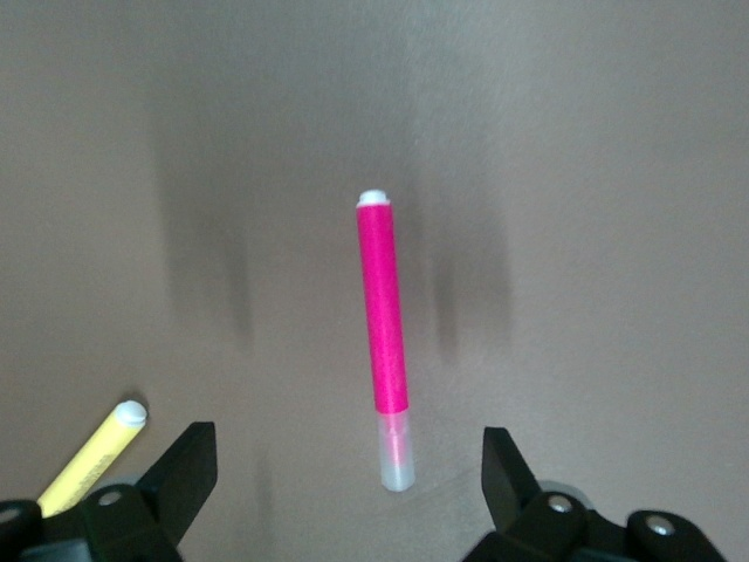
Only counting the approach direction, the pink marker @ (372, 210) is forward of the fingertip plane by 3.4 cm.
